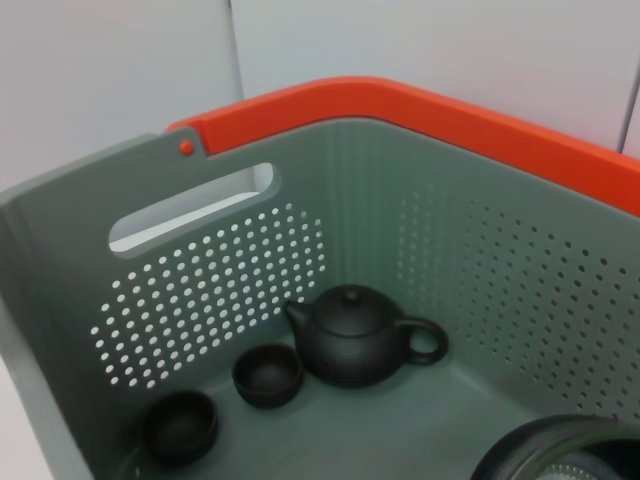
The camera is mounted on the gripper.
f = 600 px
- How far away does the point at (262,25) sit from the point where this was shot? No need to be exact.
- 21 in.
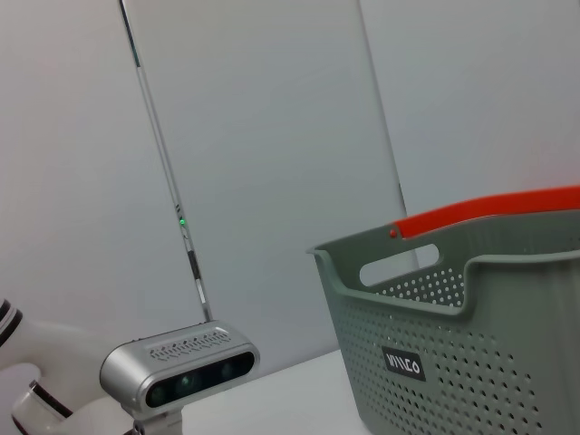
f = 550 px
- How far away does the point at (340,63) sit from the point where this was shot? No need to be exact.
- 34 in.
